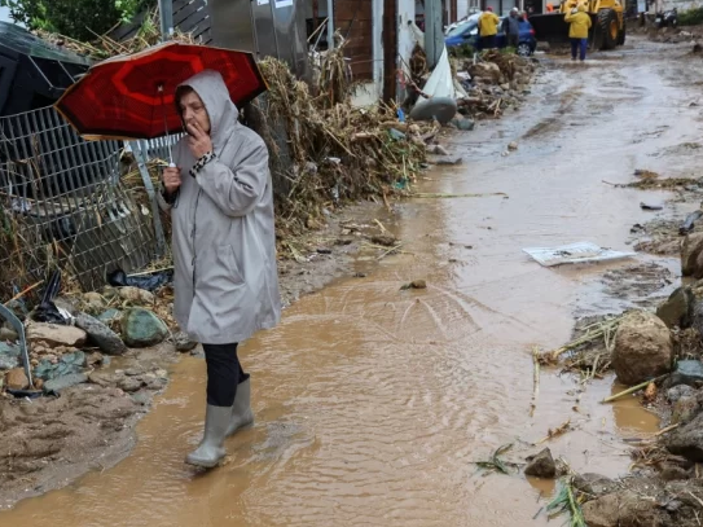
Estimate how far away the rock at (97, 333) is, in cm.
566.0
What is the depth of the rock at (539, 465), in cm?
392.8
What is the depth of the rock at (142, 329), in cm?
585.9
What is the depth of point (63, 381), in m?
5.141
